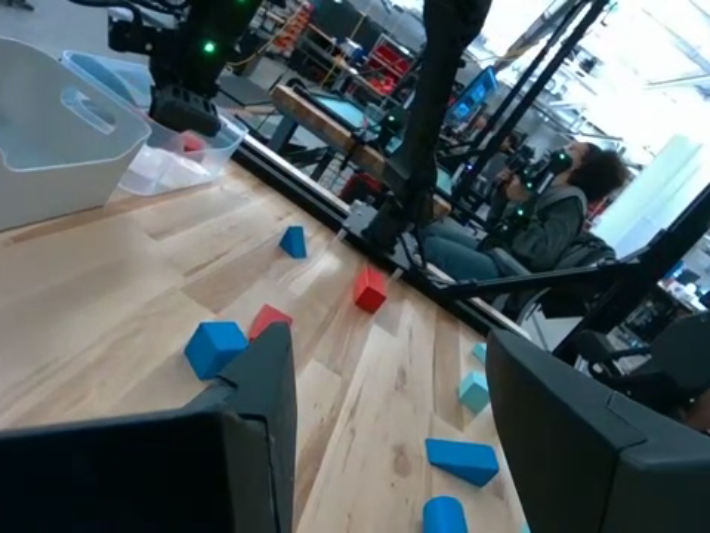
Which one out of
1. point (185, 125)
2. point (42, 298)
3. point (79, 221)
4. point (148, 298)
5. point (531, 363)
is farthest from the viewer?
point (185, 125)

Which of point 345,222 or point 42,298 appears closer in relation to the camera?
point 42,298

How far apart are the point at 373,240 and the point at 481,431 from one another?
0.355 metres

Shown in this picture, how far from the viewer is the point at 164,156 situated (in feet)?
1.661

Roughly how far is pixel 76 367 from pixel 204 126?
0.285 meters

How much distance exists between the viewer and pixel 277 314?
1.456 feet

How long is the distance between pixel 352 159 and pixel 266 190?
3.472ft

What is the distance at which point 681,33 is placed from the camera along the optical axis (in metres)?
3.571

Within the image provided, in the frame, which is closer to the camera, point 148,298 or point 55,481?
point 55,481

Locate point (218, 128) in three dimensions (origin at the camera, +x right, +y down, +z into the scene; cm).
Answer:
(-14.2, -14.4, 50.9)

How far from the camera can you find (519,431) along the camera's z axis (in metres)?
0.084

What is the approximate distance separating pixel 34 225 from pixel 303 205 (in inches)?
17.07

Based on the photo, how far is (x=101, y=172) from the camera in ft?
1.334

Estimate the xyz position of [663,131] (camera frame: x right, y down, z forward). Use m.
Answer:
(2.530, -1.112, 3.765)

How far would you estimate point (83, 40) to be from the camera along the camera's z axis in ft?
11.074

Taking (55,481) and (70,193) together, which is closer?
(55,481)

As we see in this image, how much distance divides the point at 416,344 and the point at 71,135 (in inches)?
16.80

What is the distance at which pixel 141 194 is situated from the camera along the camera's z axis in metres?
0.509

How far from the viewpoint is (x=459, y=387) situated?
0.569m

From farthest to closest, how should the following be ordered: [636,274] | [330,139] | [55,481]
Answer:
[330,139]
[636,274]
[55,481]

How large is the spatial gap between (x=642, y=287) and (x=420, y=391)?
1.422 ft

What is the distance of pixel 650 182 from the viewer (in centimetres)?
373.9

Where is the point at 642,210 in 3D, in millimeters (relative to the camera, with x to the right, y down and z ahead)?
(2346, -453, 3755)
